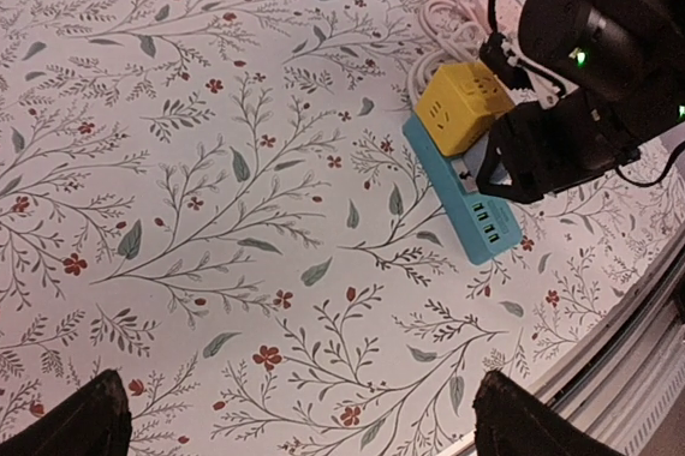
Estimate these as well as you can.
the teal power strip at pixel (487, 227) left or right of hand: right
the teal power strip at pixel (487, 227) depth value (centimetres): 33
